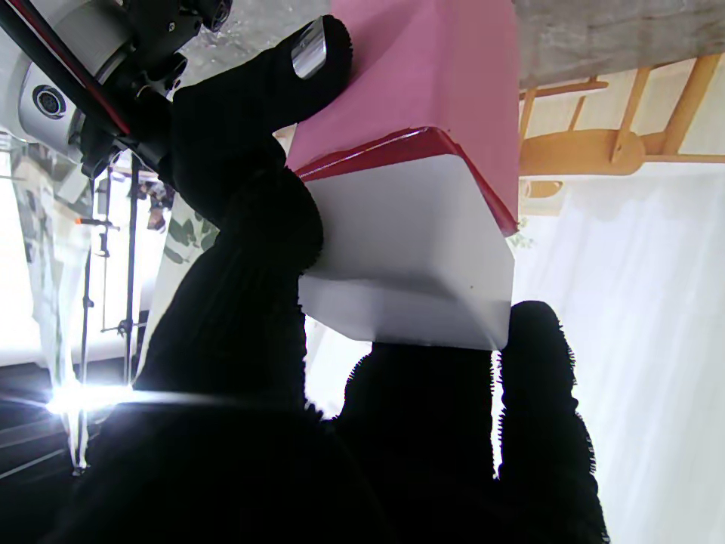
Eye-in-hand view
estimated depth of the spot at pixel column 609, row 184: 43.7 centimeters
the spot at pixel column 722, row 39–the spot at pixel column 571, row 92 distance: 14.7 centimeters
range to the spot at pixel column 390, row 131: 12.1 centimeters
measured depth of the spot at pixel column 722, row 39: 37.7 centimeters
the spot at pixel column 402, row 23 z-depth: 13.9 centimeters
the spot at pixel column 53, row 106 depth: 20.0 centimeters
